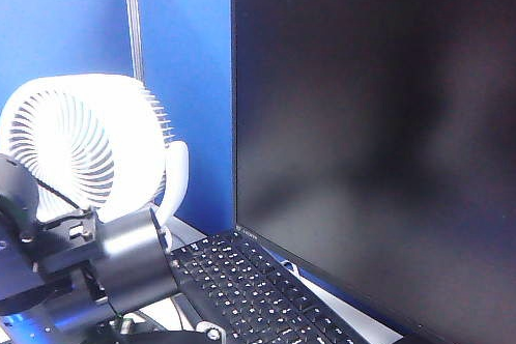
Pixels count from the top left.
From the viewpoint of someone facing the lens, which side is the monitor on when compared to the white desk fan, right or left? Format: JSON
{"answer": "left"}
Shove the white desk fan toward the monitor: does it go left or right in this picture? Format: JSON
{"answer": "right"}
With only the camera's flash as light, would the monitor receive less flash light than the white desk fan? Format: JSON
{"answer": "no"}
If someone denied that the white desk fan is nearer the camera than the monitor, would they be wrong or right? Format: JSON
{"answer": "right"}
